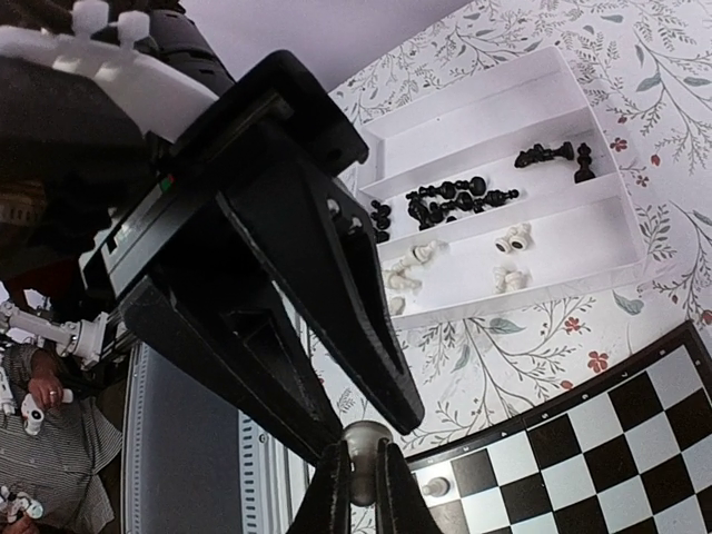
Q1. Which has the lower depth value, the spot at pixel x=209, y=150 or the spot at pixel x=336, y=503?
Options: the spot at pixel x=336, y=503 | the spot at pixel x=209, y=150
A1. the spot at pixel x=336, y=503

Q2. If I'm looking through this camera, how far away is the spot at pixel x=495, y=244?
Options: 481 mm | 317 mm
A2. 317 mm

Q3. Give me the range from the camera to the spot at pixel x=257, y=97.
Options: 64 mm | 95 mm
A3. 95 mm

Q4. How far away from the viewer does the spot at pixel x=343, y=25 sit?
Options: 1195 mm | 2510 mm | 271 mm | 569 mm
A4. 569 mm

